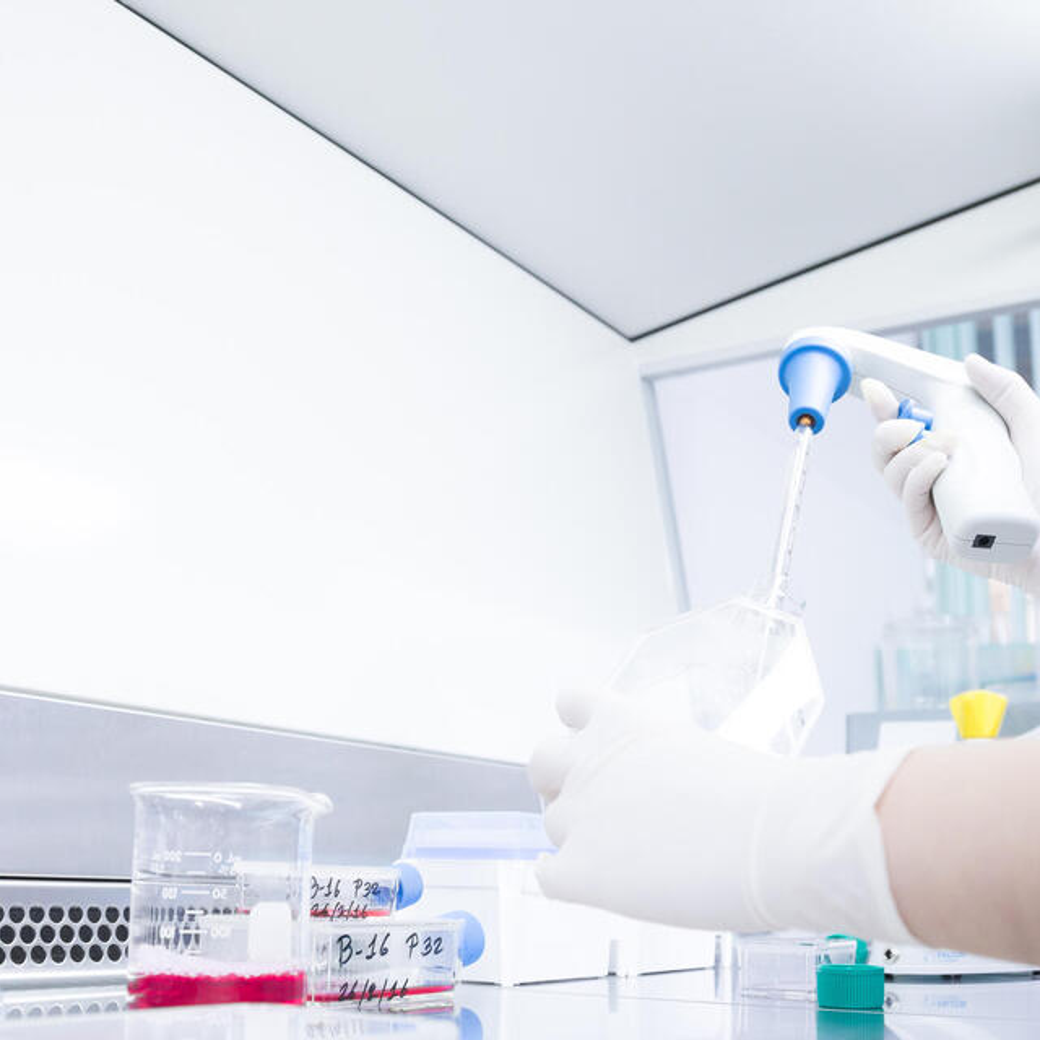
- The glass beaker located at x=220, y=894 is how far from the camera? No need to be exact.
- 57 centimeters
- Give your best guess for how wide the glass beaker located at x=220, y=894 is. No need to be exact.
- 6 centimeters
